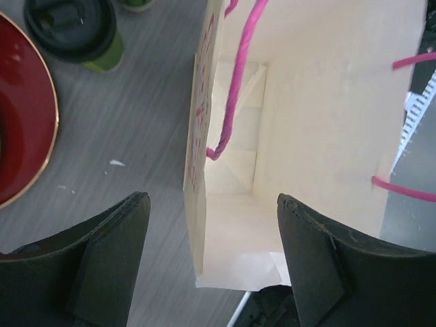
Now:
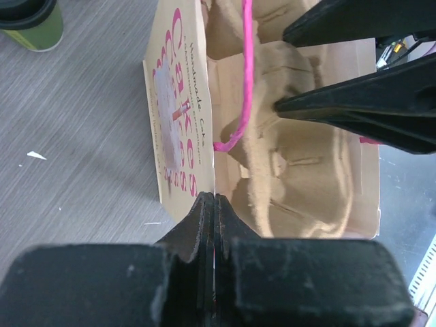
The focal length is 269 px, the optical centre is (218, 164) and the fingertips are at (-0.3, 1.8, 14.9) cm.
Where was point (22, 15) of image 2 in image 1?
[92, 47]
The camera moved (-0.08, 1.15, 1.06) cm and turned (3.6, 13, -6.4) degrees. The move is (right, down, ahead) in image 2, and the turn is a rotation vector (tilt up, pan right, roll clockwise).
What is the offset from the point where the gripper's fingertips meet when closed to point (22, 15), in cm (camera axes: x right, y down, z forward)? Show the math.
Match in image 1: (92, 47)
Lens distortion: small
Without the rotation = (92, 47) rotated by (-3.6, -13, 6.4) degrees = (28, 34)
Shift in y = 34 - 15 = 19 px
Pixels from centre = 34 - 164 = -130 px
Depth = (focal length * move down - pixels from centre * move ahead) / shift = (269 * 1.15 - (-130) * 1.06) / 19 = (309.35 - (-137.8)) / 19 = 447.15 / 19 = 23.5 cm
Right of the camera: about -17.4 cm
Down from the camera: about -13.3 cm
From the fingertips = (right, down, depth) - fingertips = (-17.4, -13.3, 23.5) - (-0.3, 1.8, 14.9) = (-17.1, -15.1, 8.6) cm
Would the fingertips close on that exact spot? no
